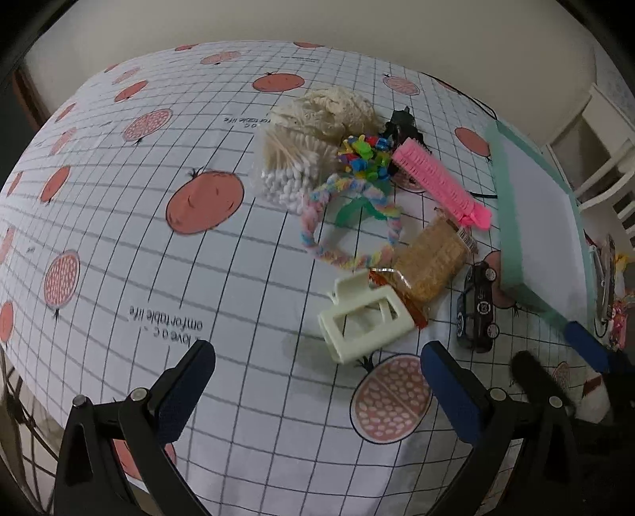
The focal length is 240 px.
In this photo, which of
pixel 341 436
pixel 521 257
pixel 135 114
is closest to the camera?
pixel 341 436

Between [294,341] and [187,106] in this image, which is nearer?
[294,341]

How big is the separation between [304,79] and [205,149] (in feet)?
0.608

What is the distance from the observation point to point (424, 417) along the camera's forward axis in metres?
0.147

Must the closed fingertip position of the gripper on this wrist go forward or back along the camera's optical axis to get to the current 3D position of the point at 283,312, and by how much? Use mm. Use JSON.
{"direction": "forward", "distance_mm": 32}

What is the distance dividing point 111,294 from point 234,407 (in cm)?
13.5

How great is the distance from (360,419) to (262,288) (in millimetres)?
114

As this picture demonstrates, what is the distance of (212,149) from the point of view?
20.2 centimetres

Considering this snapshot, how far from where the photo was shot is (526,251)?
16.7 centimetres

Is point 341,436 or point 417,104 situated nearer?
point 341,436

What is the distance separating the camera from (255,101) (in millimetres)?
233

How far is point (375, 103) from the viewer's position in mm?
257

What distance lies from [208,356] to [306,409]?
0.258 feet

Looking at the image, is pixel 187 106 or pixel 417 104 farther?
pixel 417 104

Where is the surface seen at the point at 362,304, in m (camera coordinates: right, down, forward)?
(0.028, 0.019, 0.146)

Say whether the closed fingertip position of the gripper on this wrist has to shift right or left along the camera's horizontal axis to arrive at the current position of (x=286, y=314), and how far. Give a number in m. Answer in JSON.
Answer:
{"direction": "left", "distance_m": 0.020}

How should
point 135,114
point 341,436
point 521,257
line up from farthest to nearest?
point 135,114 → point 521,257 → point 341,436

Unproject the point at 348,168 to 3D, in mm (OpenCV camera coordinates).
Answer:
(26, -86, 186)

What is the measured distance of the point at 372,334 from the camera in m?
0.134

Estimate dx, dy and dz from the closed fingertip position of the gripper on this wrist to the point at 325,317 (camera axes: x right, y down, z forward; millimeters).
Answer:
(6, -9, 10)

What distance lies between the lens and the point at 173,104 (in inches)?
8.90

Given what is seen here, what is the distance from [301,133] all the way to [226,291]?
0.141m

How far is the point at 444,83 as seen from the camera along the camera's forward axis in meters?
0.329

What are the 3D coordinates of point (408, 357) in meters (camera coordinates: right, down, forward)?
(0.067, 0.060, 0.161)

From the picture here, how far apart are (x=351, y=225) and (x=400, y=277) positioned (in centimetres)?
5.9

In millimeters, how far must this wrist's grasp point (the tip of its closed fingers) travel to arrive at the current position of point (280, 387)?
48

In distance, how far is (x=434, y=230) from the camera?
172mm
